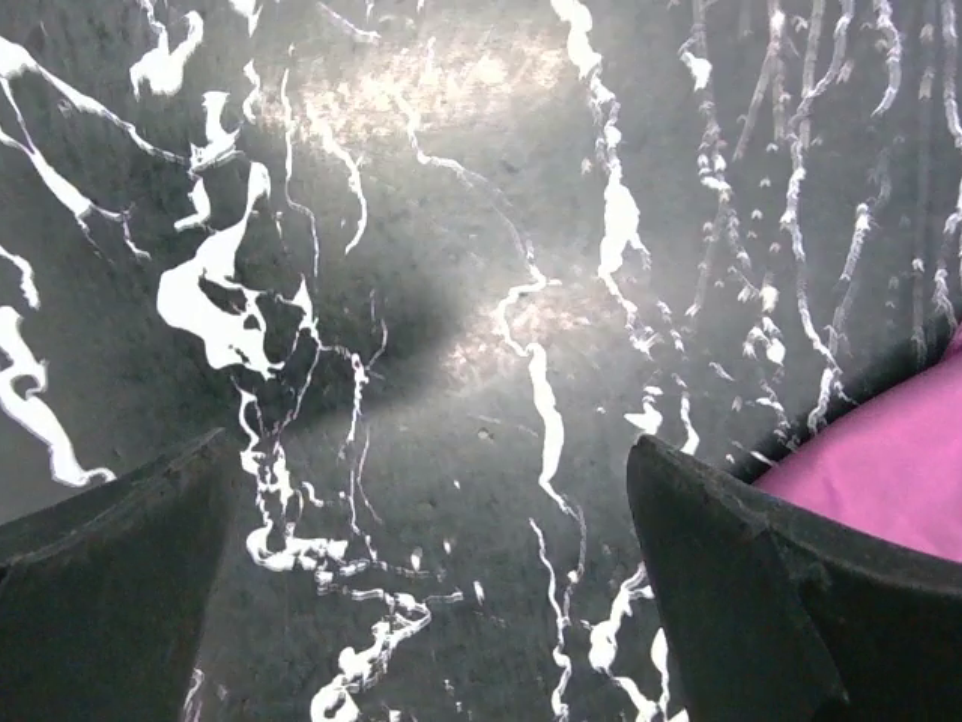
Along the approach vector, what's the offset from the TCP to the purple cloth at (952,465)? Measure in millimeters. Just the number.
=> 49
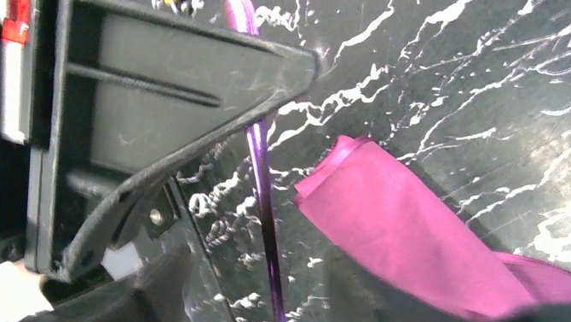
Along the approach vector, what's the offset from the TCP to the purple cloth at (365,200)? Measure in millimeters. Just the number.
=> 124
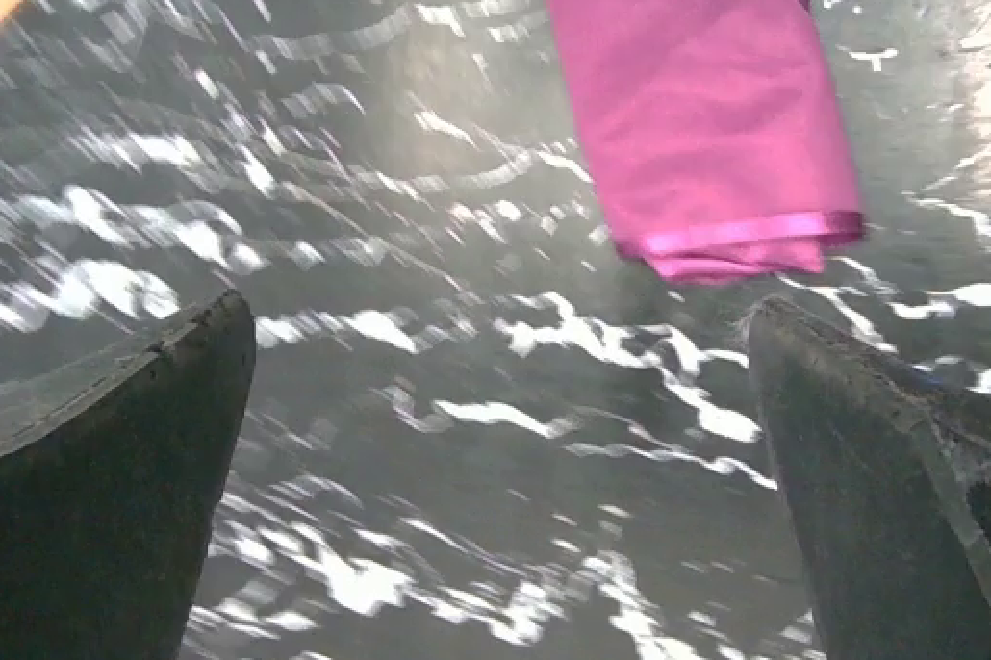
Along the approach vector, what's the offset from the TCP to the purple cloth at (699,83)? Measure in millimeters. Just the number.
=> 166
